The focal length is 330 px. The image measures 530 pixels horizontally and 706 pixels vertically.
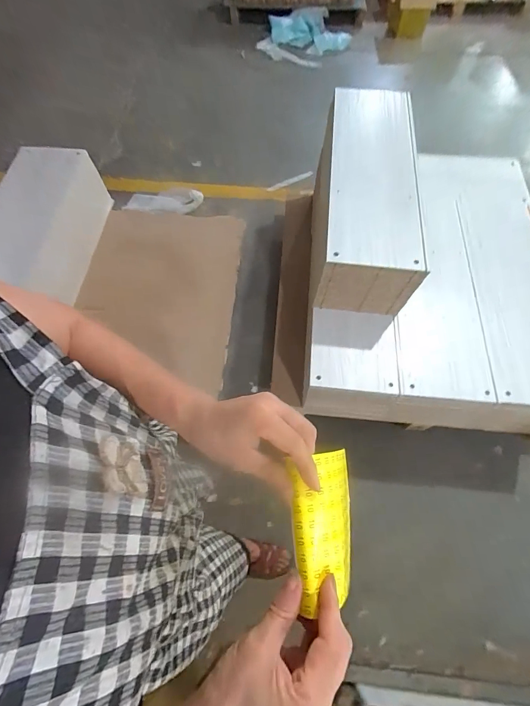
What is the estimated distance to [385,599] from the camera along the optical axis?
108.1cm

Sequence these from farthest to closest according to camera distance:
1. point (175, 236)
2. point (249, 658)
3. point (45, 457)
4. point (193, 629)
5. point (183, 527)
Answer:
point (175, 236) > point (193, 629) > point (183, 527) > point (249, 658) > point (45, 457)

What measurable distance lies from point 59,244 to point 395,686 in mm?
2512

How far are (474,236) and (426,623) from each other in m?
1.339

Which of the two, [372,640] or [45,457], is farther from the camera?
[372,640]

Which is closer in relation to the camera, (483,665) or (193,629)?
(193,629)

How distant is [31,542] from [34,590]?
0.078 feet

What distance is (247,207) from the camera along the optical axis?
180.7 centimetres

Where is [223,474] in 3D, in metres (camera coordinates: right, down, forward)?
(-0.150, 0.440, 1.208)

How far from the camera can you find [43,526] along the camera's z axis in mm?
189

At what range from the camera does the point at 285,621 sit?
0.820 feet

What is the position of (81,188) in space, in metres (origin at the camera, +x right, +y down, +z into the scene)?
(-0.936, -0.842, 1.700)

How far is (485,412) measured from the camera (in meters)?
1.036

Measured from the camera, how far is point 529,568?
1.087m

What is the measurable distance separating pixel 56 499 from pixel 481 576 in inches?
55.22

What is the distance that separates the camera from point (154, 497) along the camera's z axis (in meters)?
0.267

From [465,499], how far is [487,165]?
50.59 inches

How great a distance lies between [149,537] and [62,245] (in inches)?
88.20

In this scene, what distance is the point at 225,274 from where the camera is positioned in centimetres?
151.5

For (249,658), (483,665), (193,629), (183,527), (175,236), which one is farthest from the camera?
(175,236)

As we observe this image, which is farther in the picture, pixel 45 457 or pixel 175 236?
pixel 175 236

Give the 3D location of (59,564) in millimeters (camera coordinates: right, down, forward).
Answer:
(-117, 121, 190)

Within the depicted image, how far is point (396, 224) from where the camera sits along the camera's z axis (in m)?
0.992
